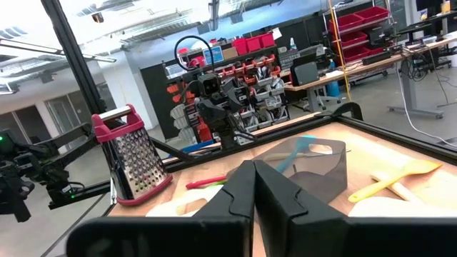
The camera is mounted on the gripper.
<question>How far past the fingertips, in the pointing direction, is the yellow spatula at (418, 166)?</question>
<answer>Around 260 mm to go.</answer>
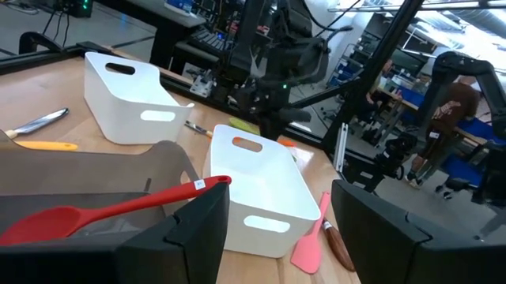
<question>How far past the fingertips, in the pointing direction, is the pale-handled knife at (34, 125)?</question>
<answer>Around 250 mm to go.</answer>
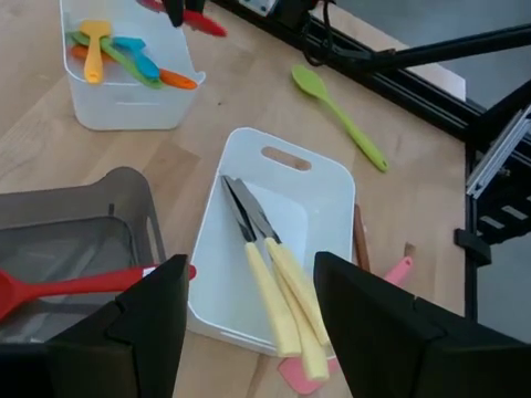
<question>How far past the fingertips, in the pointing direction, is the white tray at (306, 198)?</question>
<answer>Around 300 mm to go.</answer>
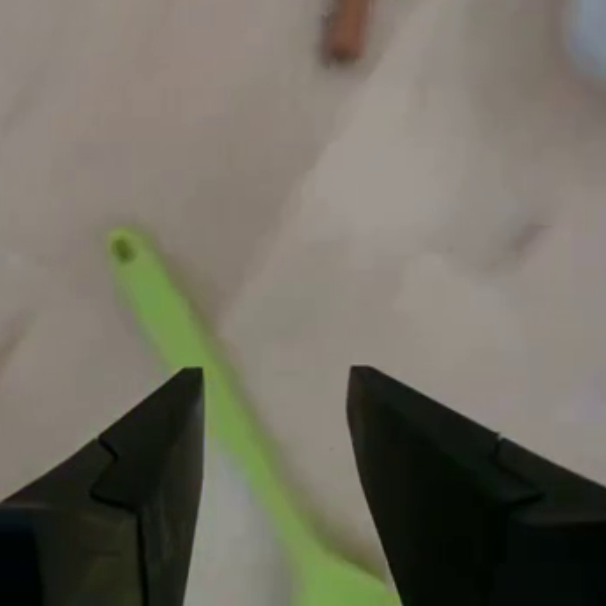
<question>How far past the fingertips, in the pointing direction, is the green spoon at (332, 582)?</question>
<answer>Around 56 mm to go.</answer>
